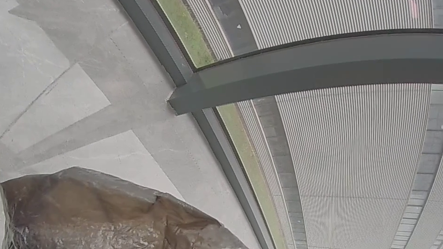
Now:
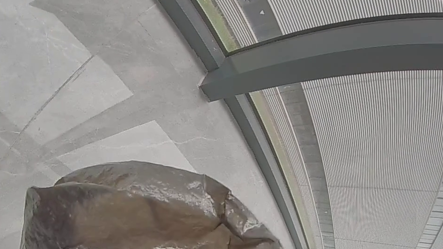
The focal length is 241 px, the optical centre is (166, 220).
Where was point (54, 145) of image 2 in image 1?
[27, 156]
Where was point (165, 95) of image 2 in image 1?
[134, 109]
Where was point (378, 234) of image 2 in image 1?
[344, 240]
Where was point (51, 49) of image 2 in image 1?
[26, 64]
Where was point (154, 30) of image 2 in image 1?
[125, 47]
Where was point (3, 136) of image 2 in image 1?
out of view
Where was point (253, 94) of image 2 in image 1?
[221, 108]
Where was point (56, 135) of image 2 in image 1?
[28, 146]
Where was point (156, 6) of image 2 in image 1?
[129, 23]
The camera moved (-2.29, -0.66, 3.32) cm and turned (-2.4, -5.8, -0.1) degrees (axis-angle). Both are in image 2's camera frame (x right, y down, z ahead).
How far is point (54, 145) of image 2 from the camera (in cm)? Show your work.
Same point in image 1: (27, 156)
Lens distortion: too large to triangulate
Estimated depth: about 40.8 cm
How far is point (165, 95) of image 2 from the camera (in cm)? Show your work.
Same point in image 1: (134, 109)
Lens distortion: too large to triangulate
Estimated depth: about 58.5 cm
